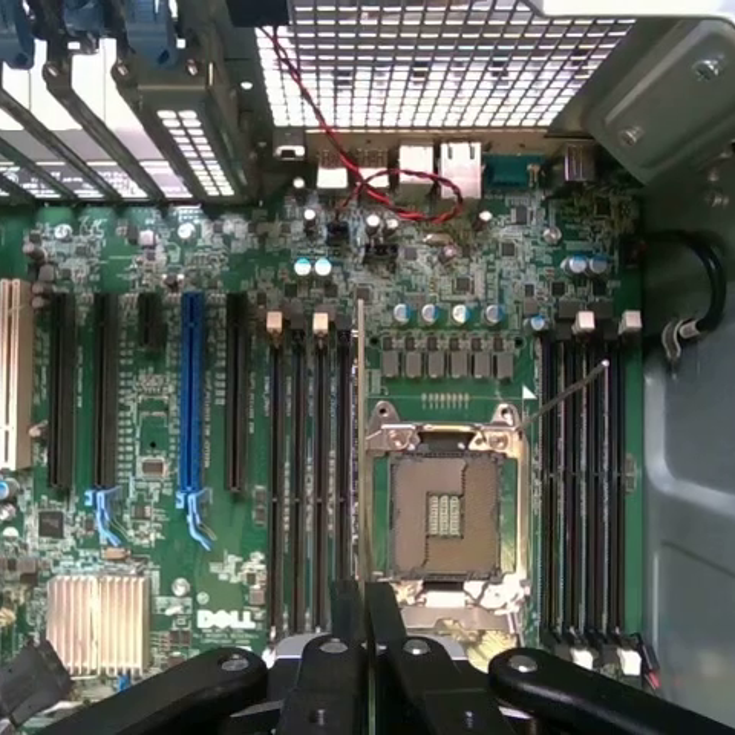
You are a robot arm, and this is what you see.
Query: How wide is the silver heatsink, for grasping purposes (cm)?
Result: approx. 4.6 cm
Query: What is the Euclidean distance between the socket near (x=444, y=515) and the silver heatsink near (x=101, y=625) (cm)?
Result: approx. 16.5 cm
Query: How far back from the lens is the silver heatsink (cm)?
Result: approx. 27.3 cm
